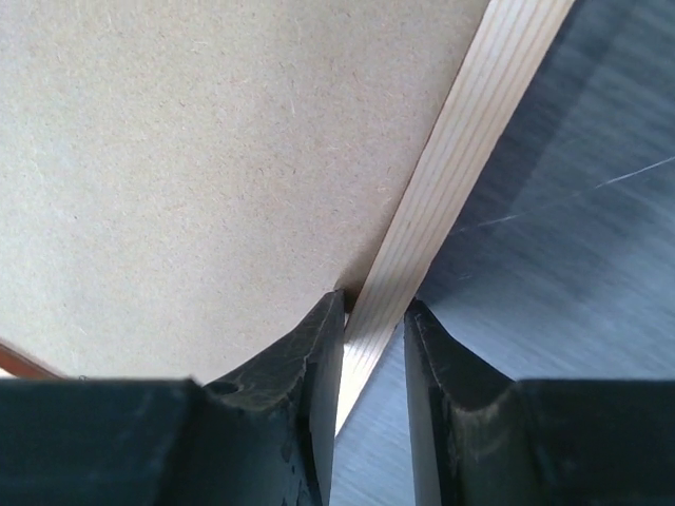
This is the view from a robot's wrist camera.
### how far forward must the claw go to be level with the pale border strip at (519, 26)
0.020 meters

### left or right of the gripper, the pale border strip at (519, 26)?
right

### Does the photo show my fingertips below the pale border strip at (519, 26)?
yes

